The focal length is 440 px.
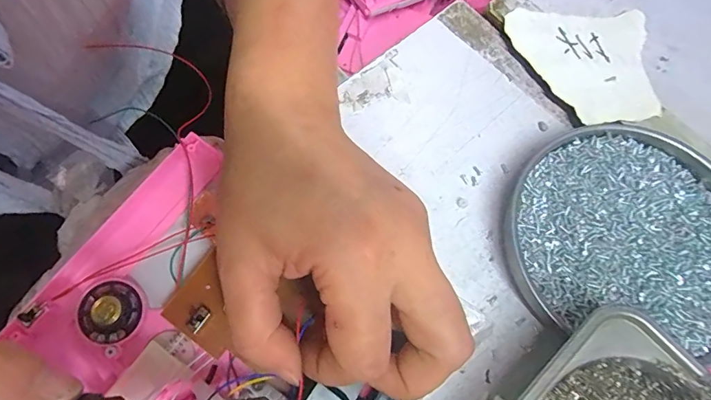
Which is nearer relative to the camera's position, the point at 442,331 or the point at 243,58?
the point at 442,331

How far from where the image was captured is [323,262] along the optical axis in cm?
15.1

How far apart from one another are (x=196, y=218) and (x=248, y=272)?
0.075 metres

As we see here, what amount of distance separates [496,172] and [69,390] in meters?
0.250

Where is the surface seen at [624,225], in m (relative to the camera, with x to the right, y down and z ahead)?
(0.159, 0.015, 0.280)

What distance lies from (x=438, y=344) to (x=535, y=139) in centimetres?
18.7

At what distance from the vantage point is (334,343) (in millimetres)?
157

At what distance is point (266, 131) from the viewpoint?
0.175 meters

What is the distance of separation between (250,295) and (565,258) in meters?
0.193

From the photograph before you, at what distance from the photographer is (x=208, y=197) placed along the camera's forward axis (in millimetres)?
232

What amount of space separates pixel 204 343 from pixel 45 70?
0.156 meters

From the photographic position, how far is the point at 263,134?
0.174m

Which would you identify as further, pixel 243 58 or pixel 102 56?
pixel 102 56

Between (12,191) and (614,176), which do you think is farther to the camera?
(614,176)

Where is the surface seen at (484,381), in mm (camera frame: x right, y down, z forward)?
(70, 99, 252)

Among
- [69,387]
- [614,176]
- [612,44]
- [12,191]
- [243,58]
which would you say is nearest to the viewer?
[69,387]

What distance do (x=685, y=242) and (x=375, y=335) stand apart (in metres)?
0.222

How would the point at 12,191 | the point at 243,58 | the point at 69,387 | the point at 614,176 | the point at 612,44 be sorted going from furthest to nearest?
the point at 612,44
the point at 614,176
the point at 12,191
the point at 243,58
the point at 69,387

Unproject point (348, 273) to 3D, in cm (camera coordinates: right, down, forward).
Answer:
(-0.3, 2.4, 14.8)

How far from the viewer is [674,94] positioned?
1.034 ft

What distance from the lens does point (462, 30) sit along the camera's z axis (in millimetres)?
324

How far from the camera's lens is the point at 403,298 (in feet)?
0.533

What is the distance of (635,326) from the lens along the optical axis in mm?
226
